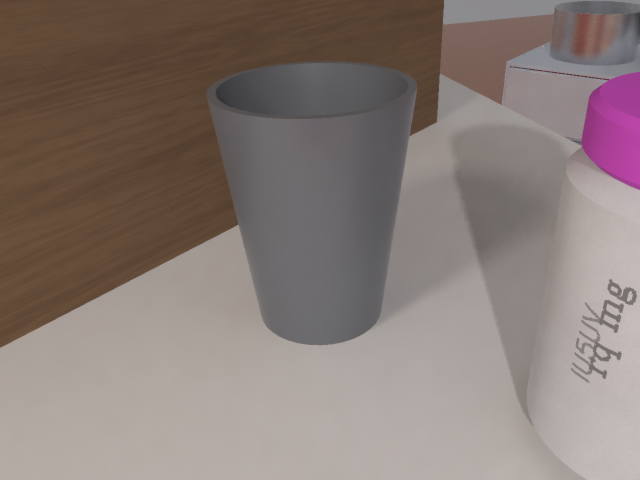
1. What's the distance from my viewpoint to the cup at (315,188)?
19.1cm.
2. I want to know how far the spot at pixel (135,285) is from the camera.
27.2cm.
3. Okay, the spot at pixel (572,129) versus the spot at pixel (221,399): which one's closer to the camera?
The spot at pixel (221,399).
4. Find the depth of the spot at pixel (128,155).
25.6cm.
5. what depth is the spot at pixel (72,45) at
22.4cm.
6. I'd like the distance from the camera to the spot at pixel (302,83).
23.9cm.
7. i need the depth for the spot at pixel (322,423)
19.7cm.
